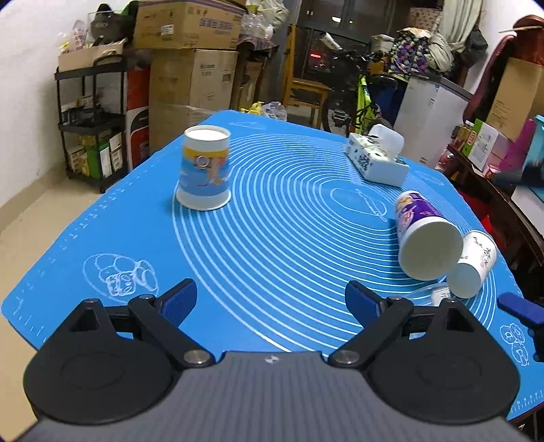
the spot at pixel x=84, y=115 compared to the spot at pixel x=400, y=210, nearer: The spot at pixel x=400, y=210
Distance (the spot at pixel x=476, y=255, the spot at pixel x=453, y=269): 1.5 in
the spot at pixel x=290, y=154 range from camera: 18.5 in
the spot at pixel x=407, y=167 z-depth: 16.9 in
